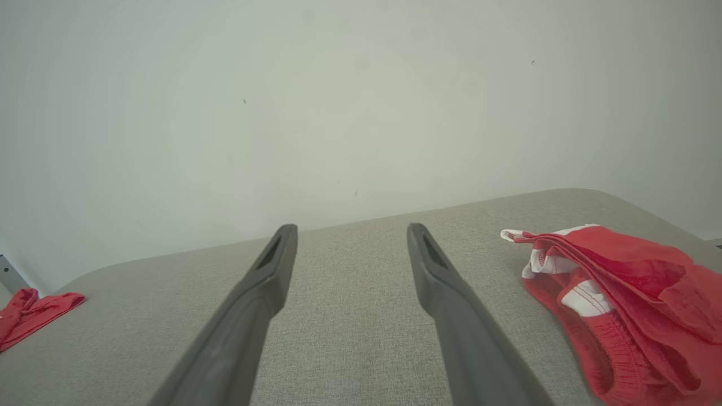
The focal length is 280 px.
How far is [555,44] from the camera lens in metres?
0.477

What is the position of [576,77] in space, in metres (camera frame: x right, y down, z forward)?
(0.404, -0.233, 0.495)

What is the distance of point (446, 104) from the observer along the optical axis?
1.733 ft

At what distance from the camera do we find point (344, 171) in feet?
1.950

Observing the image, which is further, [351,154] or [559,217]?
[351,154]

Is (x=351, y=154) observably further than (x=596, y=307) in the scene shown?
Yes

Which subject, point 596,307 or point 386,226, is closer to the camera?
point 596,307

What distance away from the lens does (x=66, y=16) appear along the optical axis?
50.0 centimetres

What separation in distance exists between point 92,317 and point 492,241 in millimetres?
547

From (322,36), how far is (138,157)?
0.494m

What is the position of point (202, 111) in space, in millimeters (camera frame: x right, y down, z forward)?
(-326, -189, 562)

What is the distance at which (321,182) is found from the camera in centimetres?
60.8

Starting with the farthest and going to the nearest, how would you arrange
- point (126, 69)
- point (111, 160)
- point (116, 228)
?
point (116, 228) > point (111, 160) > point (126, 69)

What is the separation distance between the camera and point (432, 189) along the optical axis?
59.9 cm

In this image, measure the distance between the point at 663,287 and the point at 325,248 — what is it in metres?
0.342

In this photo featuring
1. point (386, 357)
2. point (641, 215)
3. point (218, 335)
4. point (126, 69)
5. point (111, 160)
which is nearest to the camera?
point (218, 335)

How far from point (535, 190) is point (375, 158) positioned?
0.353 m

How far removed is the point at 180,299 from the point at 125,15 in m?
0.554

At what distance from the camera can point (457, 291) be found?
0.075 metres

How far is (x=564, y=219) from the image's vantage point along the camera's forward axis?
1.190 feet

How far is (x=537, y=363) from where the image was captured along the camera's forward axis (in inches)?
7.82

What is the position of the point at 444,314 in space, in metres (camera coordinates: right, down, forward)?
(0.022, 0.030, 0.073)

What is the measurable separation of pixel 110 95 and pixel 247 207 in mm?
370
